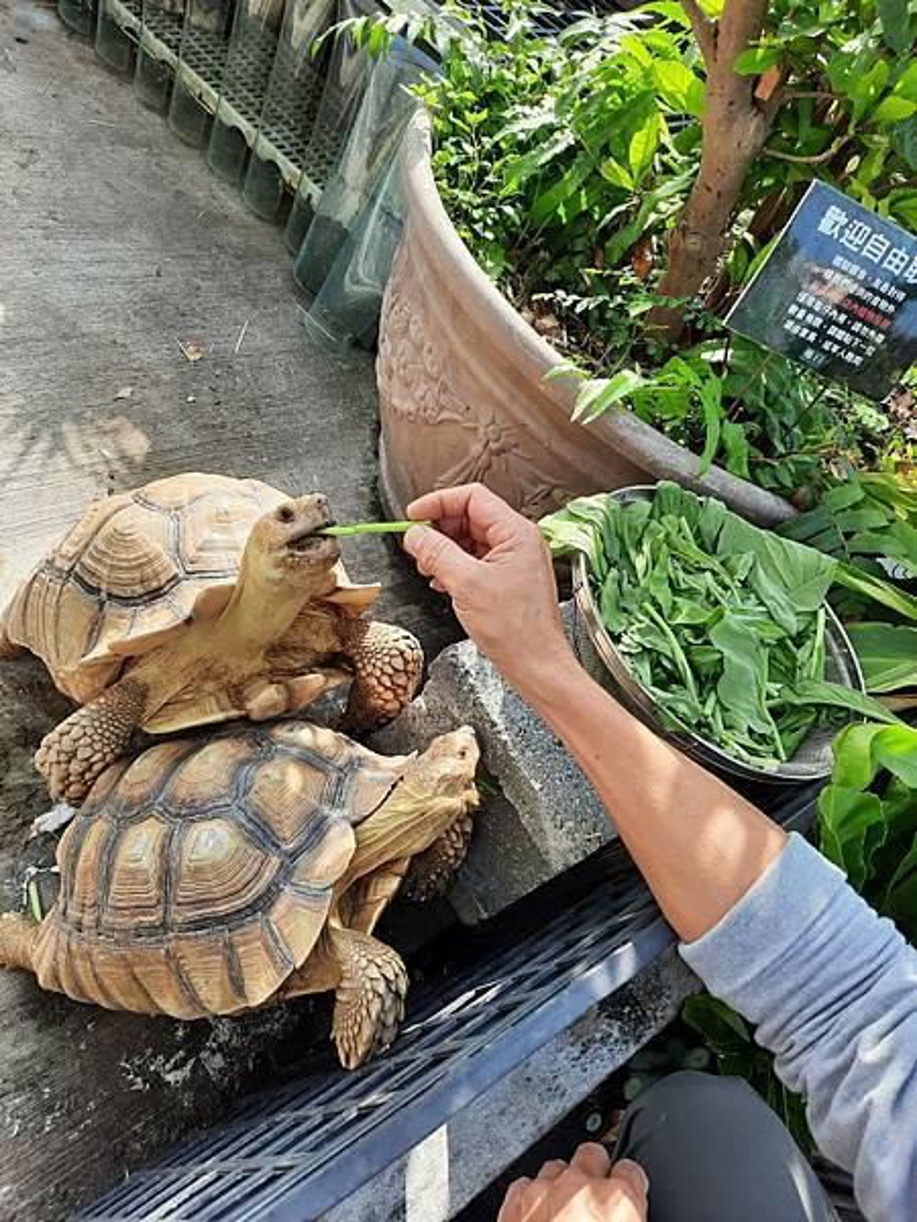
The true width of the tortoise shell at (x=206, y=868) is one foot.
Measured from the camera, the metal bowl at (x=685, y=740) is five feet away.
